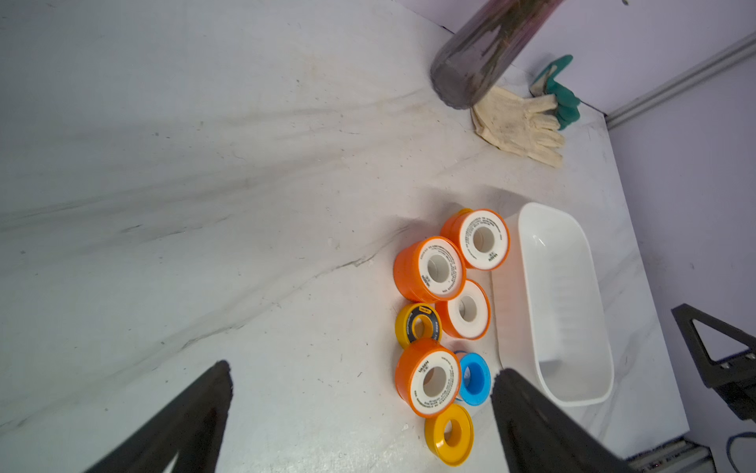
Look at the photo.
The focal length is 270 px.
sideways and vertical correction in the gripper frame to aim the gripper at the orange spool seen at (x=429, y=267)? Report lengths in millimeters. Right by 71 millimeters and down by 96 millimeters.
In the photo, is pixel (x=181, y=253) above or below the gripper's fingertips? Above.
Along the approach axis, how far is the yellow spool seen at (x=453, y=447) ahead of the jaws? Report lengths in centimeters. 10.0 centimeters.
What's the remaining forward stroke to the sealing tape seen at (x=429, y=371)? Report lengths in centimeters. 14.2 centimeters.
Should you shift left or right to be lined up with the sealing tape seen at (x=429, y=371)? Right.
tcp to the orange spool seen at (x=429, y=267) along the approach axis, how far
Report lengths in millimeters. 213 millimeters.
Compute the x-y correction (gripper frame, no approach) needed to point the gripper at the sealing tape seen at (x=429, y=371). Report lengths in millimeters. Right by 66 millimeters and down by 183 millimeters.
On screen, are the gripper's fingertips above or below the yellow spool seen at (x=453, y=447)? Above.
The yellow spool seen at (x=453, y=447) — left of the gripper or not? No.
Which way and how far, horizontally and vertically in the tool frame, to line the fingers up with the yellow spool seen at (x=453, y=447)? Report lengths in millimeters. Right by 90 millimeters and down by 243 millimeters.
